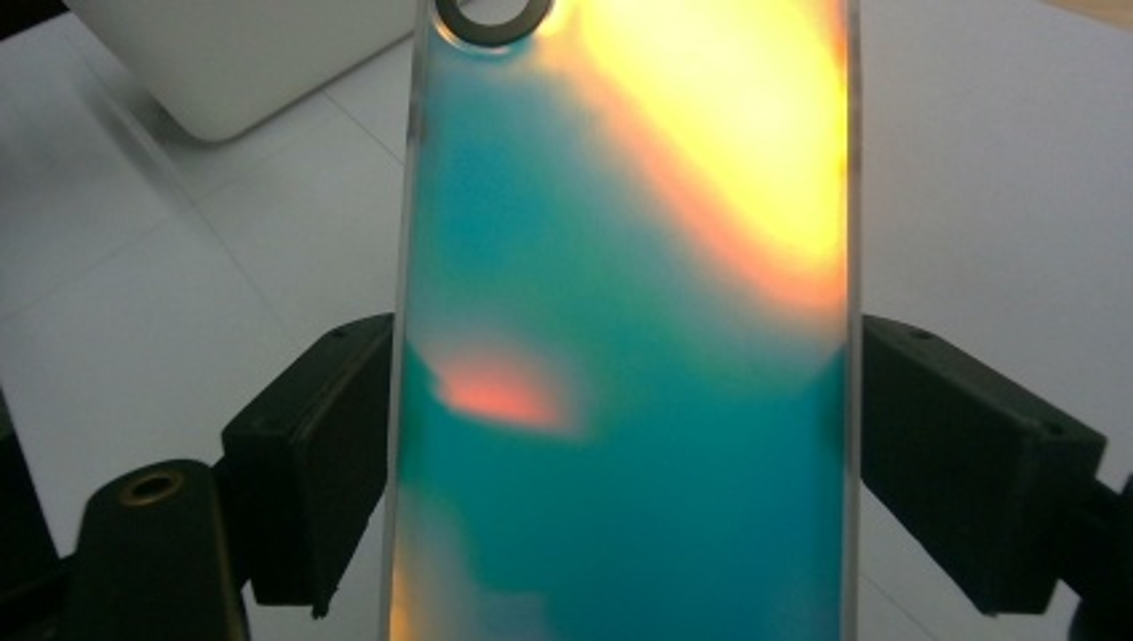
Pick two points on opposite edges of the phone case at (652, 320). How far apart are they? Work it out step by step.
Actual span: about 6.6 cm
Edge pixels: (396, 320), (859, 320)
Span in pixels = 859 - 396 = 463 px
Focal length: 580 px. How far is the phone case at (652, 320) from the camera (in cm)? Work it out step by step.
Depth = focal length * actual span / span in pixels = 580 * 6.6 / 463 = 8.3 cm
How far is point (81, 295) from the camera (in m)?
0.276
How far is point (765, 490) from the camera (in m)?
0.081
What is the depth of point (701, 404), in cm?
8.2
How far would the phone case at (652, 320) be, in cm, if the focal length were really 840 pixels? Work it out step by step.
Depth = focal length * actual span / span in pixels = 840 * 6.6 / 463 = 12.0 cm
